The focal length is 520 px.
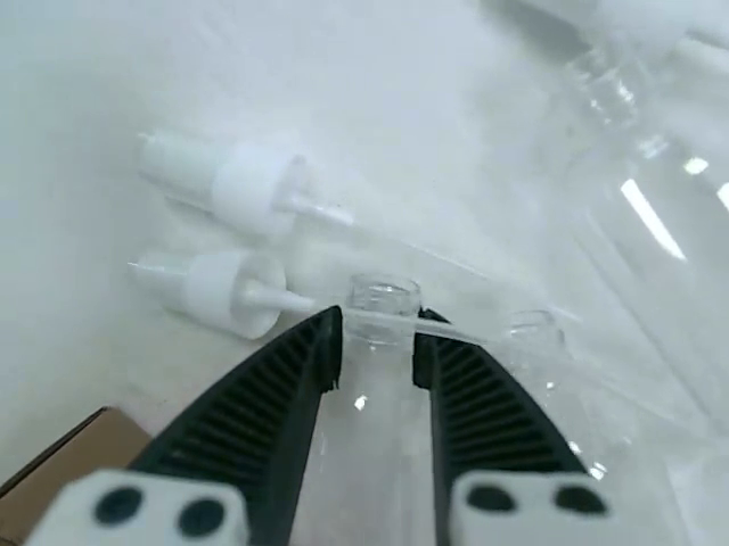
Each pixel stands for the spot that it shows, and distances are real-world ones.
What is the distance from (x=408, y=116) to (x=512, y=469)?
9.0cm

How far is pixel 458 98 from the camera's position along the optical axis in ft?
0.433

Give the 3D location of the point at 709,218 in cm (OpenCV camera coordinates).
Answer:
(8.6, -1.2, 12.7)

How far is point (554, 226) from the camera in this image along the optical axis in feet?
0.443

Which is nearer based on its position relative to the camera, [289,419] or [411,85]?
[289,419]

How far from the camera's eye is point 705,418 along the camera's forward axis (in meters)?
0.140

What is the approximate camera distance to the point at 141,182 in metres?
0.157

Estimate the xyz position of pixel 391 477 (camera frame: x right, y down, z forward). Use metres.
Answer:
(0.011, 0.068, 0.166)

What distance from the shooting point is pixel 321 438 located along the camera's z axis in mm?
167

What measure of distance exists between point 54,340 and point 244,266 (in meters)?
0.087

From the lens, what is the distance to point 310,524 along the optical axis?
180 mm

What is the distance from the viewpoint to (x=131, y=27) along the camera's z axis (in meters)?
0.145

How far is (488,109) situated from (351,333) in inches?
2.83

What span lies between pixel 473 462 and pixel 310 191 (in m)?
0.087

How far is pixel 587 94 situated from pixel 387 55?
0.164 feet

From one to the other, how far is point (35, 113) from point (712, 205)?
0.627ft

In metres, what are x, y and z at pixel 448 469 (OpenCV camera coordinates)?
(0.015, 0.034, 0.086)

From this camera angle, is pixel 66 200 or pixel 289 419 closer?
pixel 289 419

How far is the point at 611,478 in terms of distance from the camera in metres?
0.150

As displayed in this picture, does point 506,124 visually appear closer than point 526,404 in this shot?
No

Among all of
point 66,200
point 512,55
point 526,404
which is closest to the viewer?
point 526,404

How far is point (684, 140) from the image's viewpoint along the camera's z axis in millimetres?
124

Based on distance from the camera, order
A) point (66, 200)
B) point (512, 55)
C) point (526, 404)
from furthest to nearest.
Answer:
point (66, 200) > point (512, 55) > point (526, 404)
